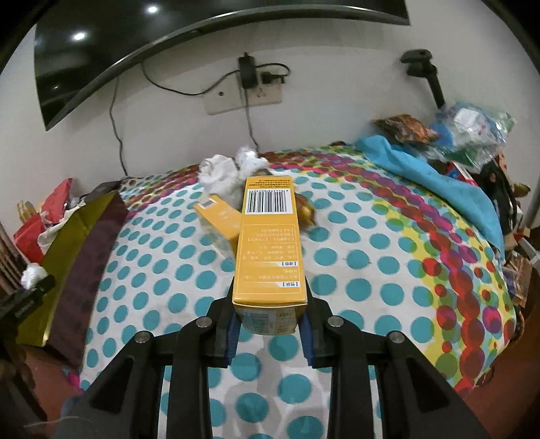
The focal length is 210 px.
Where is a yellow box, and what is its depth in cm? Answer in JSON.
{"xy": [269, 290], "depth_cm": 7.8}
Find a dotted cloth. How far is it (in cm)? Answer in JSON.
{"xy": [387, 270], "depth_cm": 17.7}
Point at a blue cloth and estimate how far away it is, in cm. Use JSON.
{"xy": [417, 171], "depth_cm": 25.4}
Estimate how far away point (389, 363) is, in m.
0.05
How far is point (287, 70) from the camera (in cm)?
34.0
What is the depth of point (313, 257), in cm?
20.8
